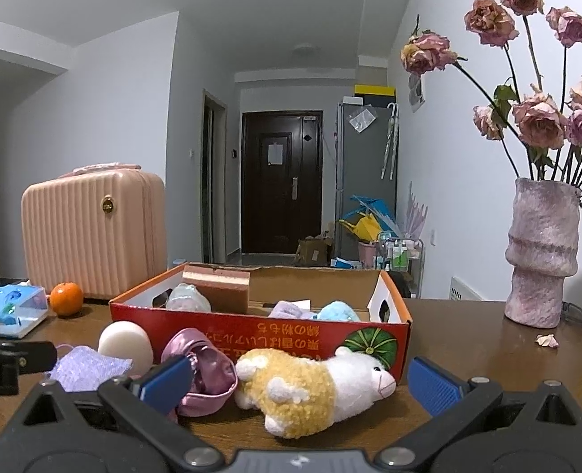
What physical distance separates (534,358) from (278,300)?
0.405 m

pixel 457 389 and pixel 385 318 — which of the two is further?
pixel 385 318

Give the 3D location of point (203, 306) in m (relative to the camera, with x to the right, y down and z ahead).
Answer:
(-0.115, 0.090, 0.419)

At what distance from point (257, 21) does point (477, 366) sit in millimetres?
3560

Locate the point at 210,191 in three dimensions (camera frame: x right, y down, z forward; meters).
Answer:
(-0.963, -0.551, 3.926)

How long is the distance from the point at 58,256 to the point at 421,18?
238.2 centimetres

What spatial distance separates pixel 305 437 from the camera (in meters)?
0.230

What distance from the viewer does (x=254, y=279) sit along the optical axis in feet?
1.784

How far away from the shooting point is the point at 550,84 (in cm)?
60.5

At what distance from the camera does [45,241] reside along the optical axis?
527mm

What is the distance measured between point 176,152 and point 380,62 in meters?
2.428

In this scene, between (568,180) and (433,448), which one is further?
(568,180)

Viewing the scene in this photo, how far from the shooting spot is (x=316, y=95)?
4.590m

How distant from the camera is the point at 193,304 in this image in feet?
1.370

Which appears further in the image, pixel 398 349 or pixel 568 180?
pixel 568 180

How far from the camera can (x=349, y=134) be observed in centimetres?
295.3

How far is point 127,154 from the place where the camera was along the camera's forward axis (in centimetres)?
272.3
